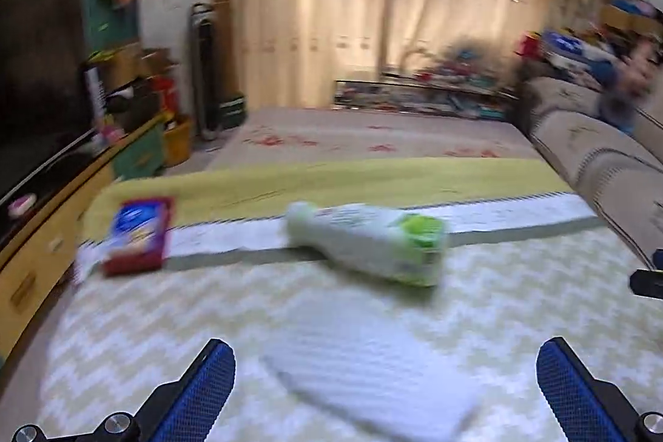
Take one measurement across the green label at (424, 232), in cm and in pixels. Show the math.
Real size: about 3.9 cm
Edges: (397, 224), (441, 237)
Size in the image = sqrt((441 - 397)^2 + (237 - 224)^2) = 46 px
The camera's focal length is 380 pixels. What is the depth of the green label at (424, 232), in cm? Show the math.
Depth = focal length * real size / size in the image = 380 * 3.9 / 46 = 32.2 cm
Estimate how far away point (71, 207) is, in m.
1.16
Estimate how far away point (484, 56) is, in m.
2.59
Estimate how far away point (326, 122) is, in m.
2.24
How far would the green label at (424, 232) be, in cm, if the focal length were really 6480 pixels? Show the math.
Depth = focal length * real size / size in the image = 6480 * 3.9 / 46 = 549.4 cm
